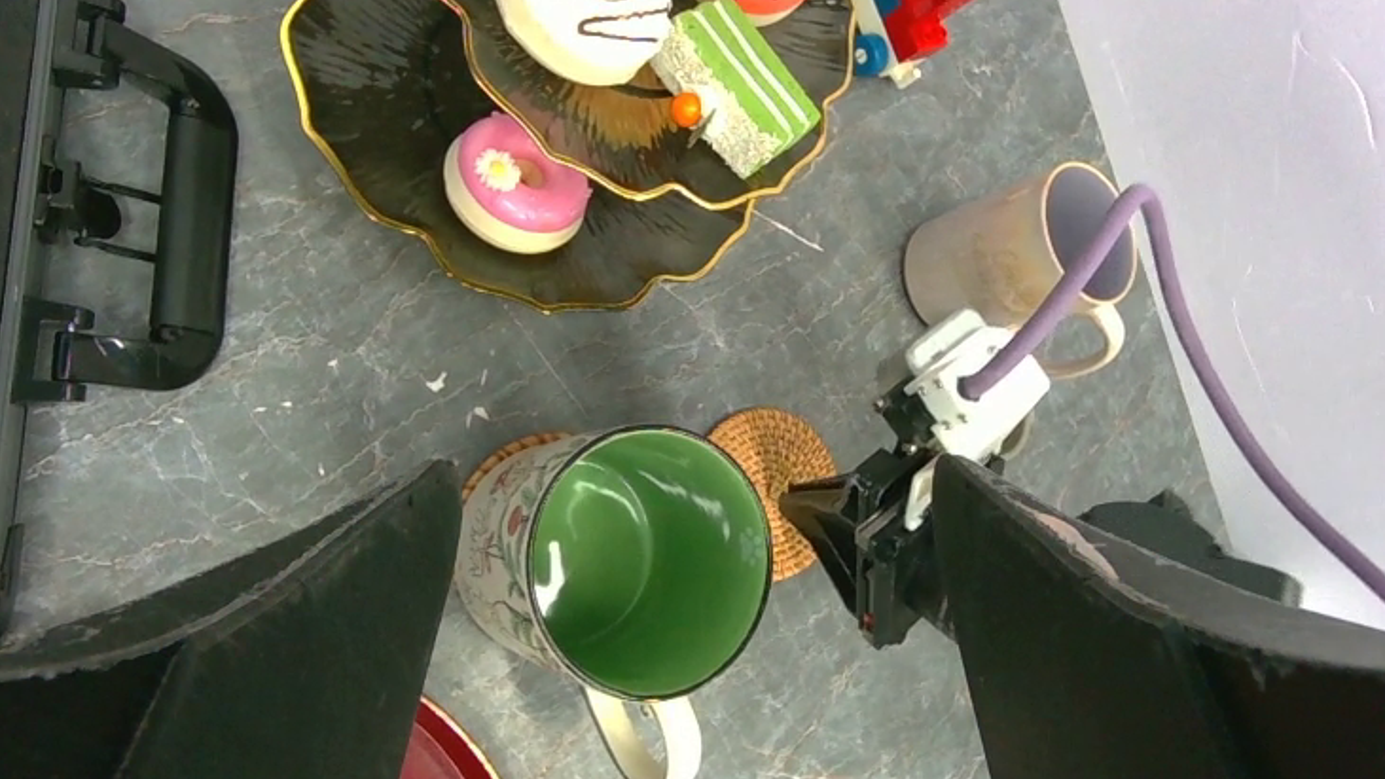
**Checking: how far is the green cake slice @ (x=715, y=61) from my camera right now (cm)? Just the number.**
31.6

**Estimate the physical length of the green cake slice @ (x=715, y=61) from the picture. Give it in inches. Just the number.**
2.6

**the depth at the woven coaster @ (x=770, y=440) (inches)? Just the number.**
18.6

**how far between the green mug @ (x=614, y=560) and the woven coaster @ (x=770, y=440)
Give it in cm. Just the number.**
12.1

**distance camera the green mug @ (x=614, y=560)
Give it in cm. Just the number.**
39.9

